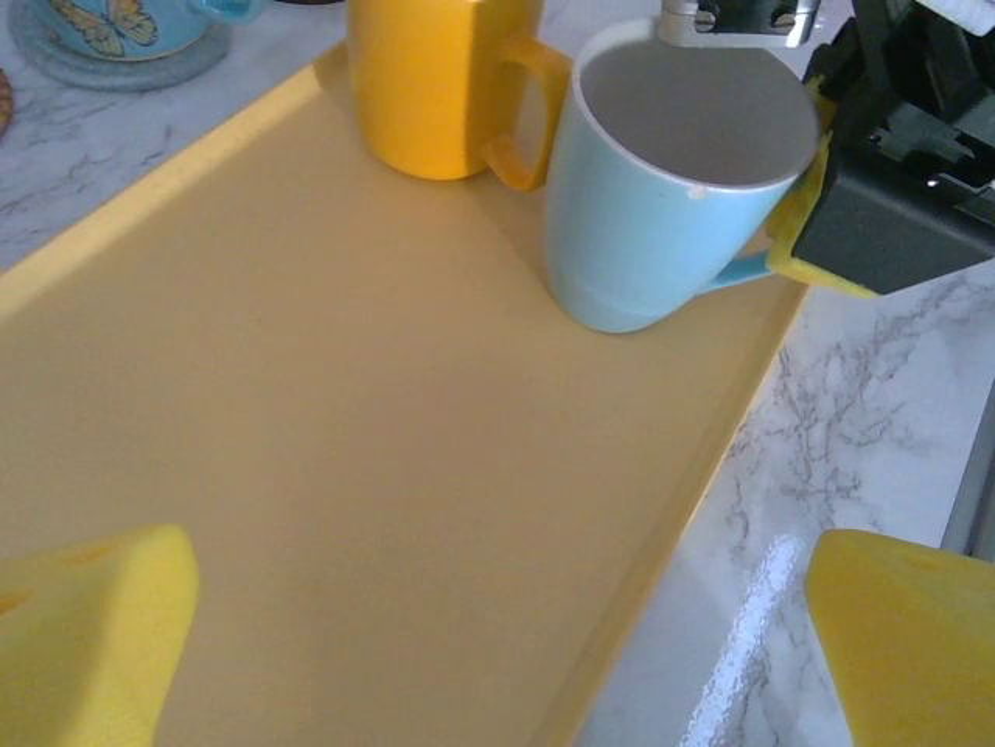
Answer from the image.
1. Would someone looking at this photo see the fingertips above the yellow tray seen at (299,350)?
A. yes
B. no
B
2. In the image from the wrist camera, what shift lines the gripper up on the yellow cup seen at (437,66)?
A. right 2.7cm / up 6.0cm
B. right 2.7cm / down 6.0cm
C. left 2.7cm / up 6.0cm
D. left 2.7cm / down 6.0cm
C
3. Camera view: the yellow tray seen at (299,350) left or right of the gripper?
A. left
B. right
A
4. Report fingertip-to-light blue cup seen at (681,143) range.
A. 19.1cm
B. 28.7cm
A
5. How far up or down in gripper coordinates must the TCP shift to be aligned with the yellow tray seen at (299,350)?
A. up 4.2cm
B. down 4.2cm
B
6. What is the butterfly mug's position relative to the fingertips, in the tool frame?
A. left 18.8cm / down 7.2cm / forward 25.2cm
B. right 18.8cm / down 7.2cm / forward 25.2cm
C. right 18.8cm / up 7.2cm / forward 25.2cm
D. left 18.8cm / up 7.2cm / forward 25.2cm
D
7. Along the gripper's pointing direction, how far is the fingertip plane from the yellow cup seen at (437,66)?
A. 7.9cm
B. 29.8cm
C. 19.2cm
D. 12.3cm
C
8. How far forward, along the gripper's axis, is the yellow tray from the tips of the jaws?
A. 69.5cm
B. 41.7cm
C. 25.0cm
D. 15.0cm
D
